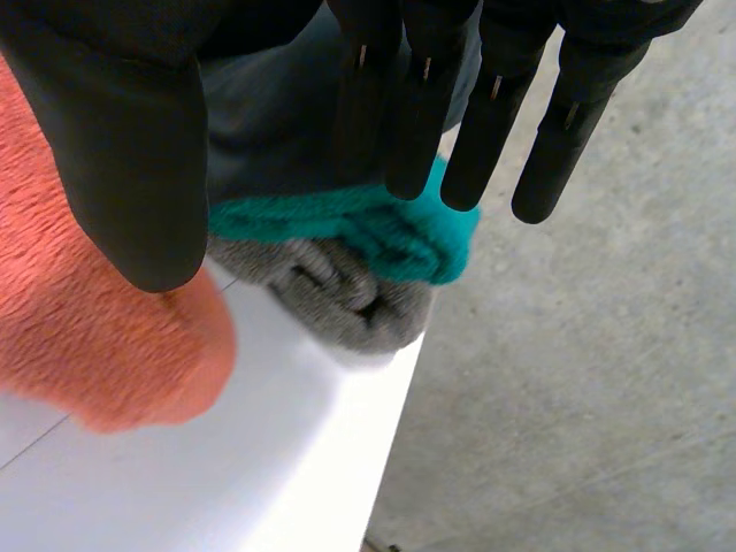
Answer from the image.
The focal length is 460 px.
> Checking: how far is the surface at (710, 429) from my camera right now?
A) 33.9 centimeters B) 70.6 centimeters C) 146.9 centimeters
B
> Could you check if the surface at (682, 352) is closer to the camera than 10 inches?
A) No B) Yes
A
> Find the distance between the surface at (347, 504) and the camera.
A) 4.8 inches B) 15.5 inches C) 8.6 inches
C
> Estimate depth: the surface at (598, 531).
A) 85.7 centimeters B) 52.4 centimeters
A
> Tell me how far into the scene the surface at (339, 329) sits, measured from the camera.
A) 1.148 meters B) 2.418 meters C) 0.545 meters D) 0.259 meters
D
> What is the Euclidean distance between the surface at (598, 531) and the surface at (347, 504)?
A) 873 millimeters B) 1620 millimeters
A
